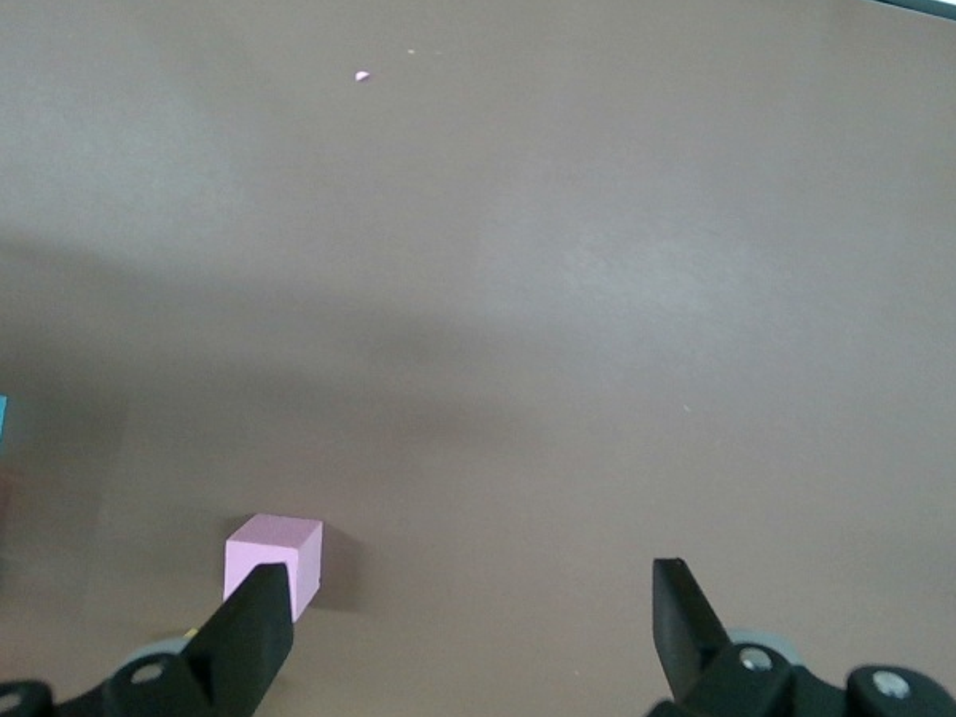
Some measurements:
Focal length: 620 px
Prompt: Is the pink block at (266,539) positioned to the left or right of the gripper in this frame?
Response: Left

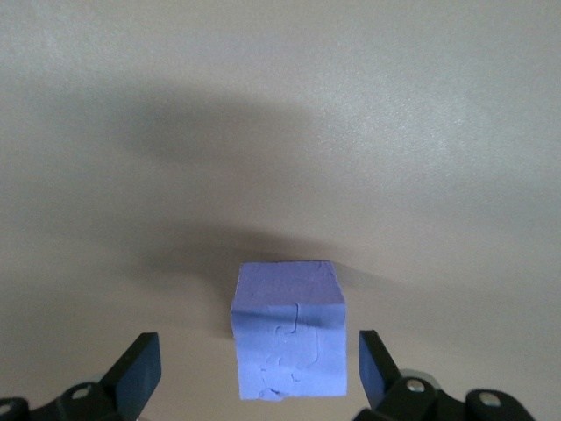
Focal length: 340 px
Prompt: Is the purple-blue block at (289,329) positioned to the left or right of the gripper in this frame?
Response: Right

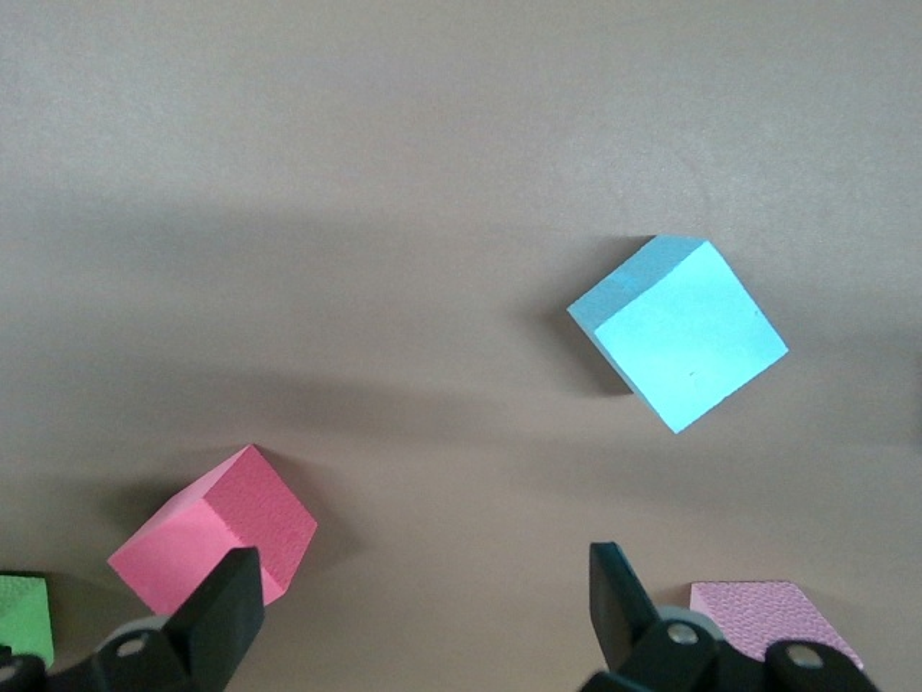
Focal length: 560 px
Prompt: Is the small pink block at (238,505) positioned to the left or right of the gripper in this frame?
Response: Left

